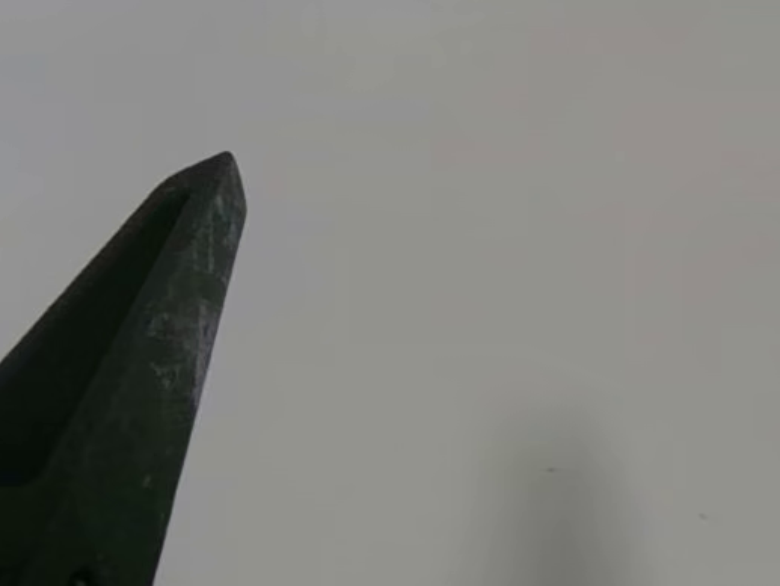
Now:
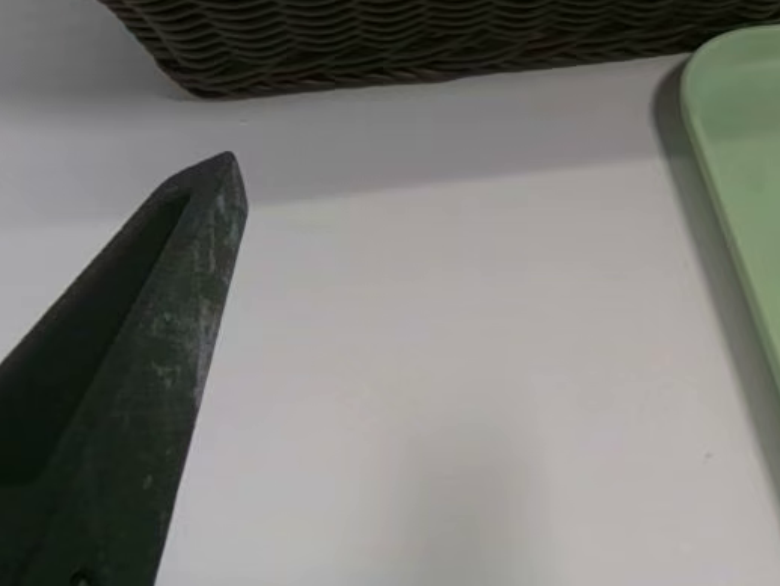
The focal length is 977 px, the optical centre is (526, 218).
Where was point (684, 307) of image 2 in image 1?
out of view
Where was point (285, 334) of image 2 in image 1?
out of view
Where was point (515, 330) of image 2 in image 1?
out of view
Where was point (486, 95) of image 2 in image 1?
out of view
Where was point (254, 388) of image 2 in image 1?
out of view
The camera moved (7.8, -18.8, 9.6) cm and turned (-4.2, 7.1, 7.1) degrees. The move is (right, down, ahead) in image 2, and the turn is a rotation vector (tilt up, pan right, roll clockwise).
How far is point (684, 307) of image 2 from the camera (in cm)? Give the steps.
Same point in image 1: out of view, so can't triangulate
Depth ≈ 28.7 cm
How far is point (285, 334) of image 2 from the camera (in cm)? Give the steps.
Same point in image 1: out of view, so can't triangulate
Depth ≈ 28.0 cm
